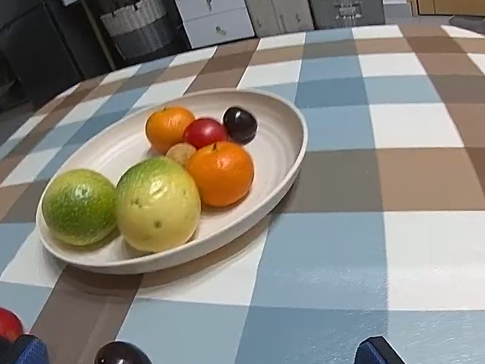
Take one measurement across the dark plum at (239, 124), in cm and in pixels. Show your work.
Real size ≈ 2.7 cm
Edge pixels: (222, 116), (256, 133)
Apparent size = √((256 − 222)² + (133 − 116)²) = 38 px
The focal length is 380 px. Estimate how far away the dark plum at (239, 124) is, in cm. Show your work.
Distance = focal length × real size ÷ apparent size = 380 × 2.7 ÷ 38 = 27.0 cm
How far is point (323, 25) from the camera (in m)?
1.49
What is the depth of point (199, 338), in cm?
17.3
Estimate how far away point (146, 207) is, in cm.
18.5
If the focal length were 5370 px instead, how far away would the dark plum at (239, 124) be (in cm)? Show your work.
Distance = focal length × real size ÷ apparent size = 5370 × 2.7 ÷ 38 = 381.6 cm
